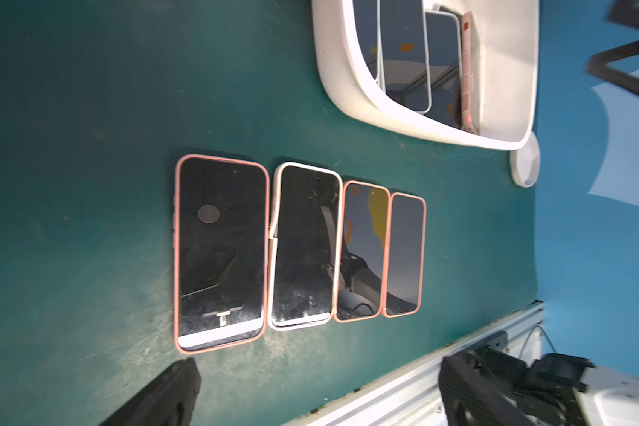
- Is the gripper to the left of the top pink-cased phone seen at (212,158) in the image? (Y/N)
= N.
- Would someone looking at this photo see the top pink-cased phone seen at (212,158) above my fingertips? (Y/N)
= Y.
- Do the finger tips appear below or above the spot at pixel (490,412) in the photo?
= Above.
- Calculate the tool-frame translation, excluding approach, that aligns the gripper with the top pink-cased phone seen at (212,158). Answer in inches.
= 3.5 to the left, 1.3 up
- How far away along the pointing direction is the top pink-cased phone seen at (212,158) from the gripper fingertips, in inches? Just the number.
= 5.6
